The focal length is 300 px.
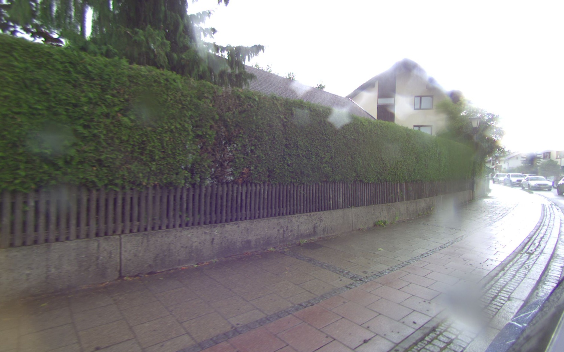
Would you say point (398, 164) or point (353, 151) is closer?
point (353, 151)

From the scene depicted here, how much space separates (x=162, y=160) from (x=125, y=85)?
3.10 ft

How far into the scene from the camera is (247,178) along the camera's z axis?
4.77 meters

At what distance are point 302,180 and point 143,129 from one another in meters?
2.95

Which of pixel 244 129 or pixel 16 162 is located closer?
pixel 16 162

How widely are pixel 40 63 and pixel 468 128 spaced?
1754 cm

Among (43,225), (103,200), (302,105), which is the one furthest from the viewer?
(302,105)

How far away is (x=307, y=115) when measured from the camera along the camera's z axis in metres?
5.68

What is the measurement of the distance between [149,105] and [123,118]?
1.19 ft

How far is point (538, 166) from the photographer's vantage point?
58.5 meters

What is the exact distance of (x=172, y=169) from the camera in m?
3.86

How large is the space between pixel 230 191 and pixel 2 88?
2.76 m

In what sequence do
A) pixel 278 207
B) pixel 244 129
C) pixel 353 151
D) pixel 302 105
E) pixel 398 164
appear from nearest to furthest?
pixel 244 129
pixel 278 207
pixel 302 105
pixel 353 151
pixel 398 164

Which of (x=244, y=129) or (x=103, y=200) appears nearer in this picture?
(x=103, y=200)

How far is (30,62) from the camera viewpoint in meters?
2.96

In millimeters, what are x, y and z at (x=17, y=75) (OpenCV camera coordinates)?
(-2572, -943, 2867)

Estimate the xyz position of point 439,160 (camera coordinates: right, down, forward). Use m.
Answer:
(5.61, -0.52, 10.68)

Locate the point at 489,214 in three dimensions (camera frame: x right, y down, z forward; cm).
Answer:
(677, 122, 978)

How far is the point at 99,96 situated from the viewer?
3288 millimetres

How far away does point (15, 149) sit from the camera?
2.88m

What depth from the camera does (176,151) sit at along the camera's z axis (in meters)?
3.89

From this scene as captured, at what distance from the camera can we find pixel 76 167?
10.5ft

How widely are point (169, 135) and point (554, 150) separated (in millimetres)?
74669
